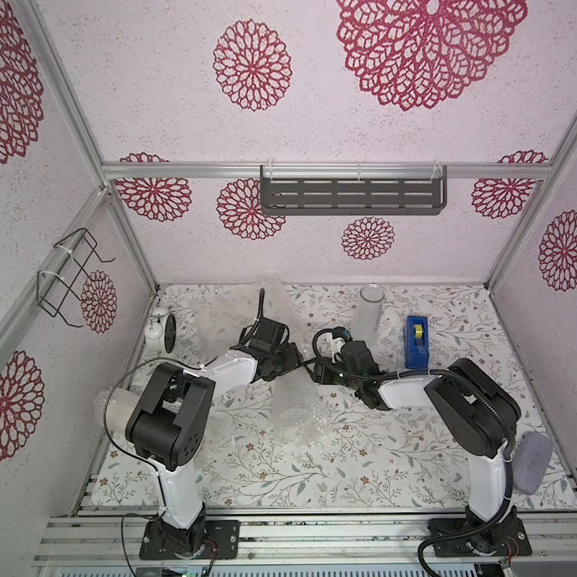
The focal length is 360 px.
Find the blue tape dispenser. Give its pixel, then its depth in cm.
(417, 347), 101.1 cm
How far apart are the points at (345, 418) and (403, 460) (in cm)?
17.2
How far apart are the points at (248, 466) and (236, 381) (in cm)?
32.0
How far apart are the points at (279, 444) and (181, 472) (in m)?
0.36
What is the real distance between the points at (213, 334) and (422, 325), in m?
0.63
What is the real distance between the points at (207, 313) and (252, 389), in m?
0.33
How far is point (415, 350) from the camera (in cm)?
99.8
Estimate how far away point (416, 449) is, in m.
0.88
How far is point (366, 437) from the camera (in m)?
0.90
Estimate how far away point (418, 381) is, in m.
0.64
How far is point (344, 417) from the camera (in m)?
0.94
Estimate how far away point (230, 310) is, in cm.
117.4
